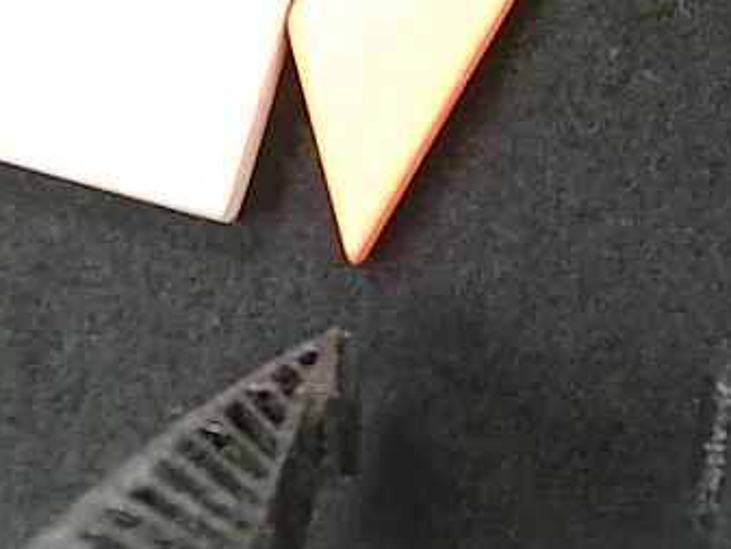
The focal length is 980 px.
Question: Guess how far point 66,287 is from the lens. Use centimetres. No need to be exact.
Answer: 14 cm

Question: Please give distance of point 664,337 from point 452,83. Use centimetres. No need to be exact.
Answer: 4 cm

Question: Less than 6.3 cm between the lens and point 452,83? True or false?
Answer: false

Question: Please report the distance between the lens and point 16,122. Use centimetres. No need to be exact.
Answer: 14 cm

